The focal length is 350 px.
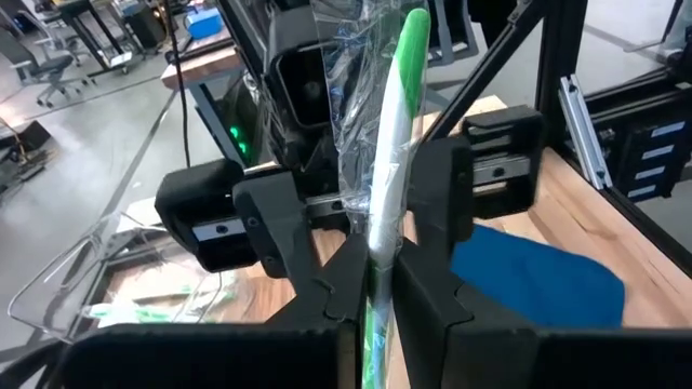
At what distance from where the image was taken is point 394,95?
8.8 cm

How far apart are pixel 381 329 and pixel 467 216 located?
87mm

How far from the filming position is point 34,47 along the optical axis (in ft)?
14.633

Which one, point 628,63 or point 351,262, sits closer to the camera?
point 351,262

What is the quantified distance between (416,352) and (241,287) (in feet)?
1.441

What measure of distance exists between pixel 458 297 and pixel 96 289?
0.625 m

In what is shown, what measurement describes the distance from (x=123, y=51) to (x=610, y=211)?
5787 mm

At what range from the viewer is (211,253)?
0.190 meters

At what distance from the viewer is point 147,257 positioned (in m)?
0.565

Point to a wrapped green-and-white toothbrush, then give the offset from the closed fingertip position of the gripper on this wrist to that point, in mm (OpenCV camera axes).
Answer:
(388, 195), offset (0, -20, -18)

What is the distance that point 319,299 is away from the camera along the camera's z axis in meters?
0.067

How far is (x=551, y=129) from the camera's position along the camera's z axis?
1.645 ft

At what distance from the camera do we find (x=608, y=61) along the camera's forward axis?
2095 millimetres

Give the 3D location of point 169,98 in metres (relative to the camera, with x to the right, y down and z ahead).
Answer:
(-1.905, -1.050, 3.702)

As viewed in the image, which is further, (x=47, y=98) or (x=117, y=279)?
(x=47, y=98)

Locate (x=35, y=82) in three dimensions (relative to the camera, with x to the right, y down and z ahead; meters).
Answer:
(-4.013, -1.472, 4.443)

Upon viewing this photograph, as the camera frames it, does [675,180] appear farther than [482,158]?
Yes

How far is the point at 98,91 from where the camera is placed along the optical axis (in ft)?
14.657
